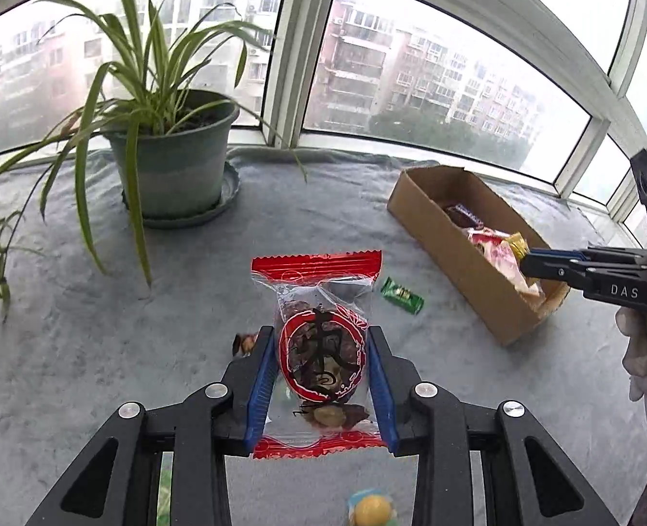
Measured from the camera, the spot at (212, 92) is 11.8 in away.
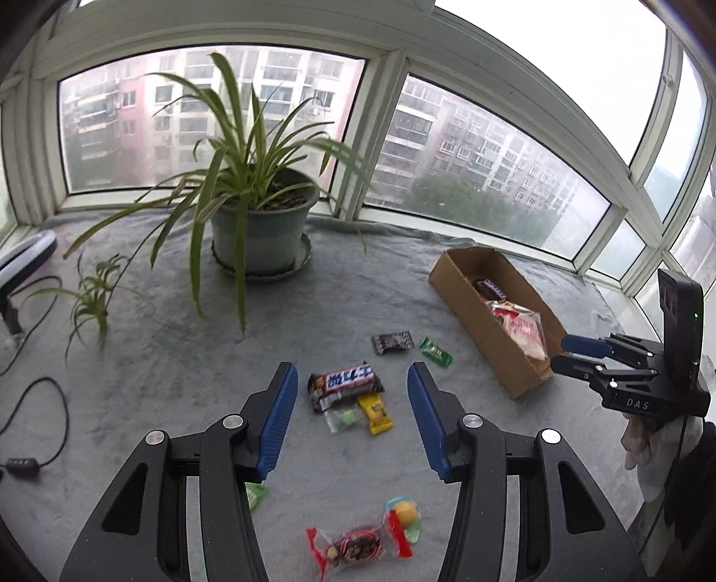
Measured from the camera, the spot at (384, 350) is 13.2 in away.
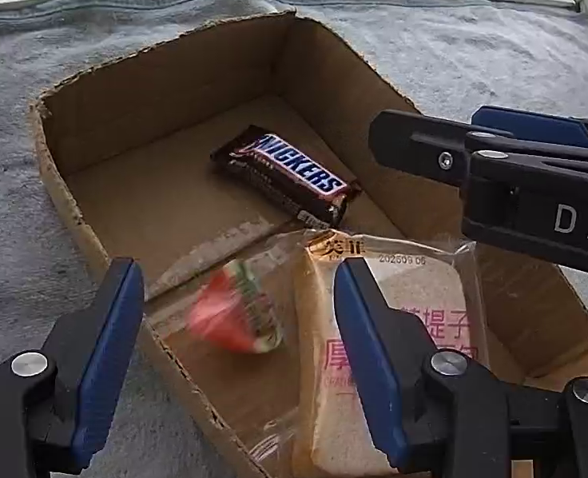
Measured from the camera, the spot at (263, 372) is 8.6 in away.
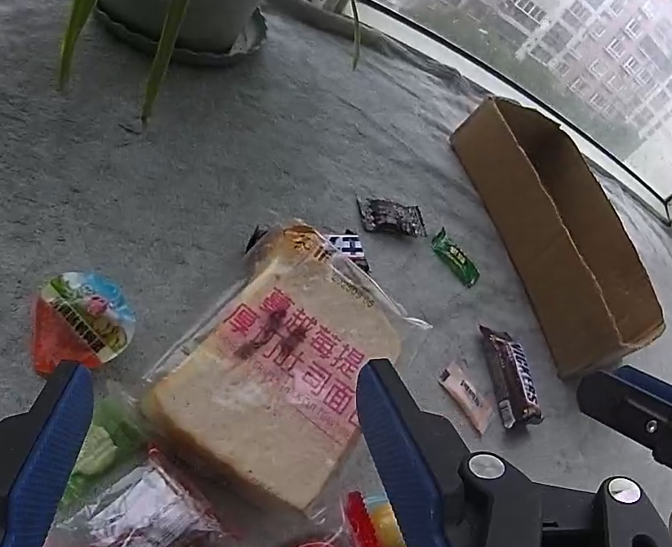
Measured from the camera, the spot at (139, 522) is 5.7 in away.
